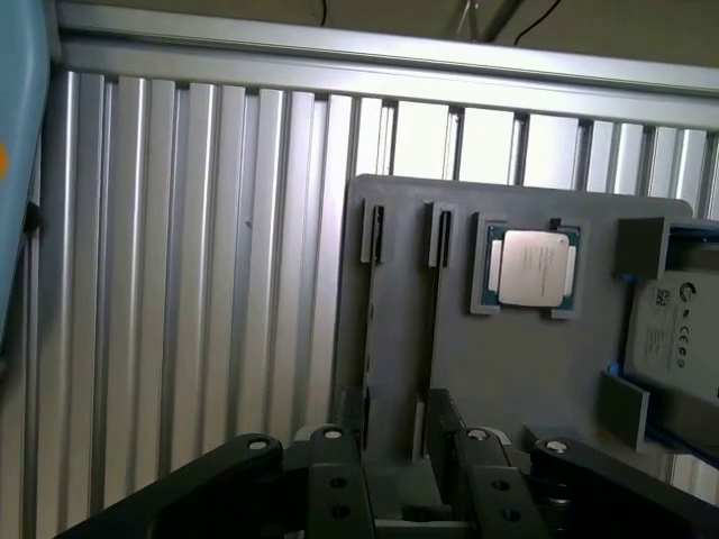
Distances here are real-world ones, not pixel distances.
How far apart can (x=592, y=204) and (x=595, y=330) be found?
0.249 feet

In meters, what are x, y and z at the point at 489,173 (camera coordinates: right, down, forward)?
(0.078, -0.061, 0.265)

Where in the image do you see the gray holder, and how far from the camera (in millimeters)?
[393,327], 262 millimeters

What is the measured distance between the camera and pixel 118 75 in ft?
0.83

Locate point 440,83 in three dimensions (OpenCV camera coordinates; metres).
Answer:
(0.049, -0.113, 0.260)

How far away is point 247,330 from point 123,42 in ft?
0.60

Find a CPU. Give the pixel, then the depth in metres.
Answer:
(530, 270), 0.249 metres

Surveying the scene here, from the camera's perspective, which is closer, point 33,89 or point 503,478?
point 503,478

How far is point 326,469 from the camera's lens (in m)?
0.09

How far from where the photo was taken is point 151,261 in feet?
0.86

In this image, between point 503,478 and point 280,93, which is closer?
point 503,478

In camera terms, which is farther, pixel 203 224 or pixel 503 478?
pixel 203 224

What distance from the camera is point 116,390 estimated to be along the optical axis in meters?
0.26

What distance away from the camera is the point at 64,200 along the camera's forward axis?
255mm

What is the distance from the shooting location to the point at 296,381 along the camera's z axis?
27.0 cm

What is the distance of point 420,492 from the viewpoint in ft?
0.88

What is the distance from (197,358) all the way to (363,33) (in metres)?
0.22

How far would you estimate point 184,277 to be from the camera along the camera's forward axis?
0.861ft

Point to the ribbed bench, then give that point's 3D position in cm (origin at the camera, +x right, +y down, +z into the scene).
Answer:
(201,281), at (-9.4, 0.4, 26.3)

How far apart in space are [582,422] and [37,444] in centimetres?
33.4

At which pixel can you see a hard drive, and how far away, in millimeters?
(674, 327), 226 millimeters
